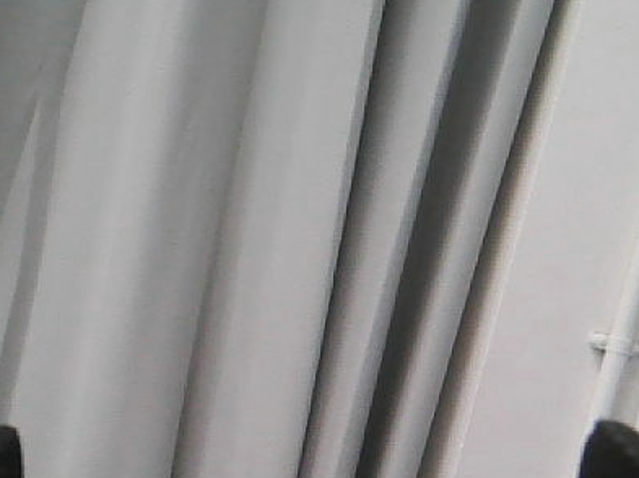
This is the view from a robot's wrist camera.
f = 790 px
Report the depth value at the point at (340, 343). Answer in a sentence.
The point at (340, 343) sits about 726 millimetres away.
Please tell me the depth of the point at (259, 124) as seen from the camera. Tell me briefly.
About 728 millimetres from the camera.
Give me the range from the camera to the point at (335, 360). Answer in a sentence.
The camera is 727 millimetres from the point at (335, 360).
is the camera less than 400 millimetres away from the point at (592, 116)
True or false?
False.
Does the gap between the lens and the point at (397, 101) exceed 1000 millimetres? True or false?
False.
Say the depth of the point at (499, 220). Answer in a sentence.
I'd say 747 millimetres.
Checking: how far is the point at (425, 407) from the point at (340, 343)? Tell me briefly.
Close to 101 millimetres.
